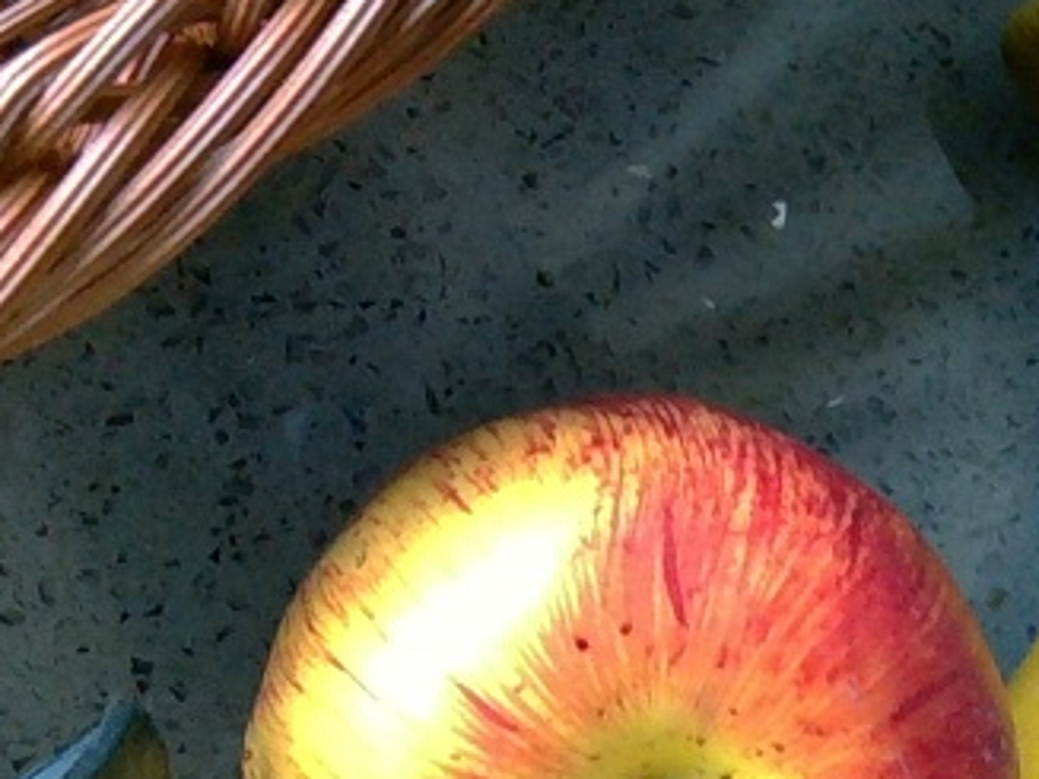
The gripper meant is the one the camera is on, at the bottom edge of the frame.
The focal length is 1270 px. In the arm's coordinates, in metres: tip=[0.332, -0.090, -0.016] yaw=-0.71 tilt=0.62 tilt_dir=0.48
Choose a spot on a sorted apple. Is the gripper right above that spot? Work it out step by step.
Sorted apple: at (633, 767)
Spot straight below the gripper: (652, 745)
Offset right in the image ≈ 0.001 m
Offset up in the image ≈ -0.002 m
Image right, in the arm's axes = (cos(yaw), sin(yaw)) = (cos(-0.71), sin(-0.71)) = (0.758, -0.652)
Image up, in the arm's axes = (-sin(yaw), cos(yaw)) = (0.652, 0.758)
Move = offset right × image right + offset up × image up = 0.001 × (0.758, -0.652) + (-0.002) × (0.652, 0.758) = (-0.001, -0.002) m
New position = tip + move = (0.332, -0.090) + (-0.001, -0.002) = (0.331, -0.092) m
Distance to move = √((-0.001)² + (-0.002)²) = 0.002 m
Lined up (within 0.02 m)? 0.002 < 0.02, so yes
